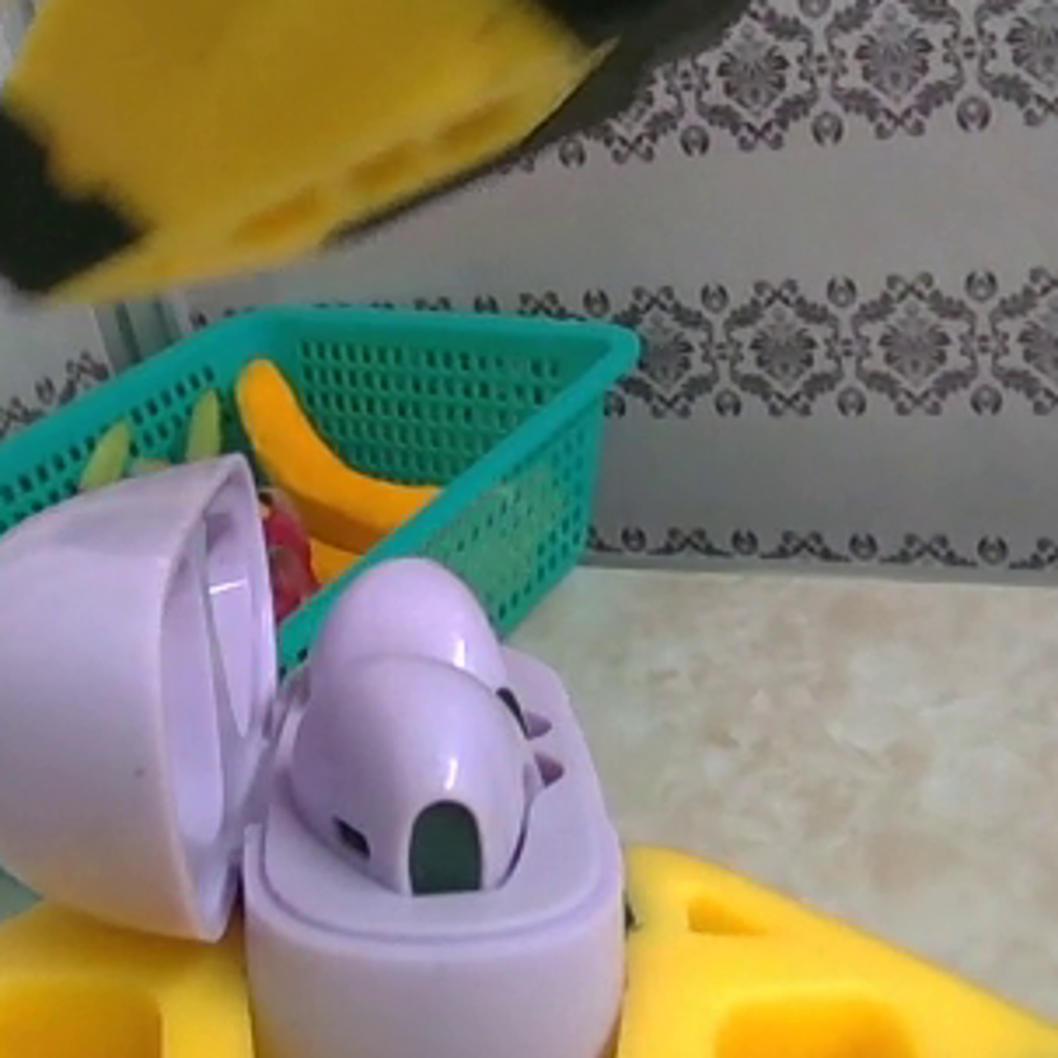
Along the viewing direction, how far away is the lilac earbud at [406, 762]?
Maybe 0.073 m.
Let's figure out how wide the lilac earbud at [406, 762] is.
The lilac earbud at [406, 762]: about 0.013 m.
